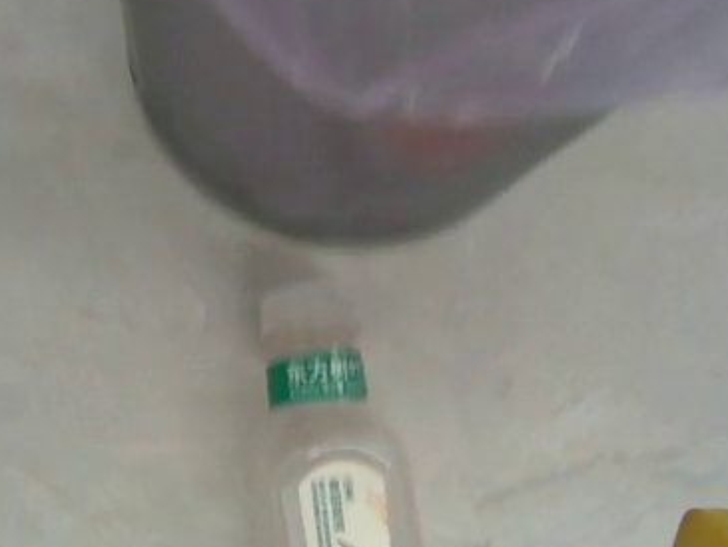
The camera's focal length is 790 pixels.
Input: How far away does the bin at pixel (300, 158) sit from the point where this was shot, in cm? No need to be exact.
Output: 28 centimetres
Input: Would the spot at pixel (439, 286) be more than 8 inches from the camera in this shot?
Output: yep
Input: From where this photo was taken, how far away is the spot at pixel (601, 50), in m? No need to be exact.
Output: 0.16 metres
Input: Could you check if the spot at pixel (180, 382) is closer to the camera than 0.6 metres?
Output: yep
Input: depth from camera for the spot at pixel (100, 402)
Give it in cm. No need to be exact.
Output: 33 centimetres
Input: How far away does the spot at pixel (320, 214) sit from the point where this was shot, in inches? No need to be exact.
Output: 13 inches
